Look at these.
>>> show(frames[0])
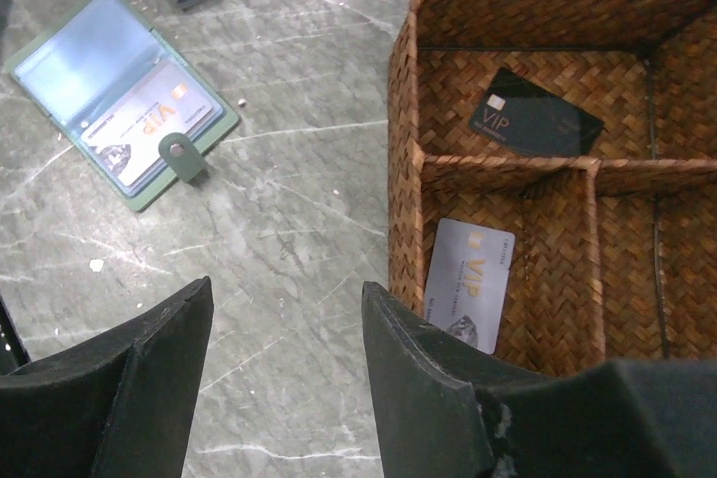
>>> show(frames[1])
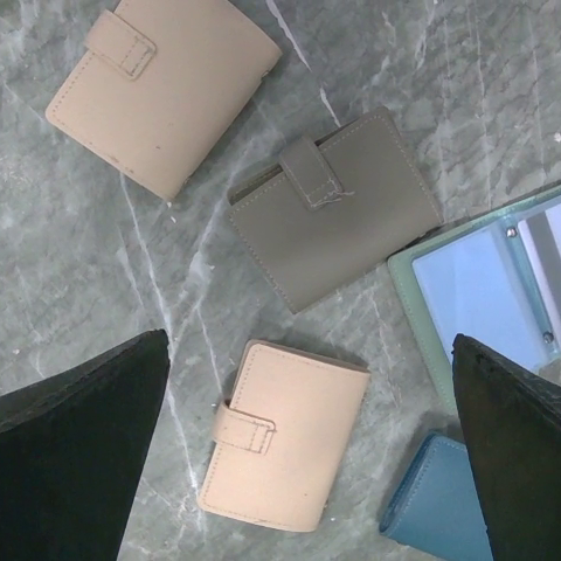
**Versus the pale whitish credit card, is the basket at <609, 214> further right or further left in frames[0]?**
Right

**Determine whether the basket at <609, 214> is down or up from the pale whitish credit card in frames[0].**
Down

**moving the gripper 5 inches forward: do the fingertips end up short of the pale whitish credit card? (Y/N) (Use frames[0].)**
Y

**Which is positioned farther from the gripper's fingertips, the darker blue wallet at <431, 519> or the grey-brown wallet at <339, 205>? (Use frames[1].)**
The darker blue wallet

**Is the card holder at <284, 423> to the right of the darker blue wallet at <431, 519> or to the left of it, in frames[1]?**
Left

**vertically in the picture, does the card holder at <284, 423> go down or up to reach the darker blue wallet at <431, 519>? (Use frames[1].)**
Down

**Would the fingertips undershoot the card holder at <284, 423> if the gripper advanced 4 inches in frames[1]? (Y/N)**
N

